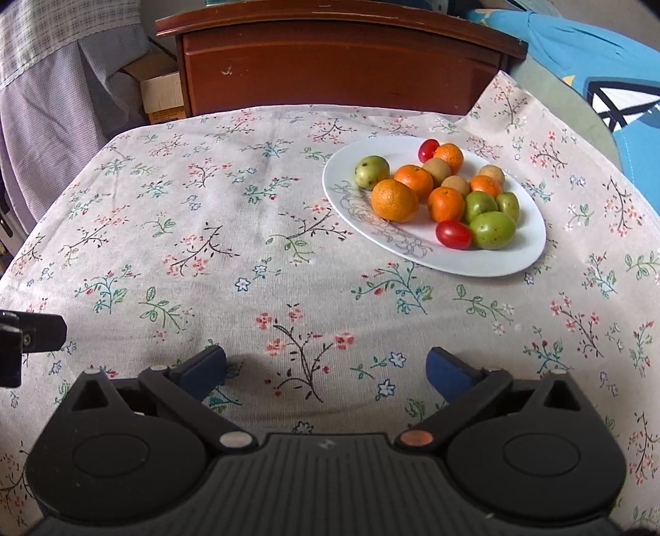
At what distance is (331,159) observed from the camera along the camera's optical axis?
0.890 feet

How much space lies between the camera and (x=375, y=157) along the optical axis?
245mm

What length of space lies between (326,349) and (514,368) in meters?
0.113

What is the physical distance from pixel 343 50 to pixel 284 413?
1.309 ft

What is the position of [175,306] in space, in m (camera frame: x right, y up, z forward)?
(-0.094, -0.018, 0.175)

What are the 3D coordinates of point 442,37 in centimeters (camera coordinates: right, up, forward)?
(15.1, 31.0, 28.5)

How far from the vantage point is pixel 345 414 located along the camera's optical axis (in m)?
0.138

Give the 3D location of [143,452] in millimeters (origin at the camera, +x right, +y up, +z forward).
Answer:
(-36, -35, 46)

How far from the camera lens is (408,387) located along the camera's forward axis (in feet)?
0.484

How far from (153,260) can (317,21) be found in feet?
1.091

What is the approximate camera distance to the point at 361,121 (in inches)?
14.49

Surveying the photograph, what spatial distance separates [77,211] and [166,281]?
0.181m

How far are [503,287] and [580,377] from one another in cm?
8.9

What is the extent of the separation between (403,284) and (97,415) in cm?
17.5

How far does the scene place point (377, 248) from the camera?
0.213 metres

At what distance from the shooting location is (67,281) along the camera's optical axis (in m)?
0.182

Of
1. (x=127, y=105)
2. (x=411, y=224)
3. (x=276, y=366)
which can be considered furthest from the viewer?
(x=127, y=105)

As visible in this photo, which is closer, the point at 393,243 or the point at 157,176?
the point at 393,243

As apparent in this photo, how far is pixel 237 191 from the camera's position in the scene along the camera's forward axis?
0.253m

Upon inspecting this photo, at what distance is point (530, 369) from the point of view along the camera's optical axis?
0.150 meters

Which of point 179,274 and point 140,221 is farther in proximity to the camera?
point 140,221

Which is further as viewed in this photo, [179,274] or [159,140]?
[159,140]

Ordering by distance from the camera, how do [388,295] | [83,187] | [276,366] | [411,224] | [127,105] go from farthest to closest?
[127,105] → [83,187] → [411,224] → [388,295] → [276,366]
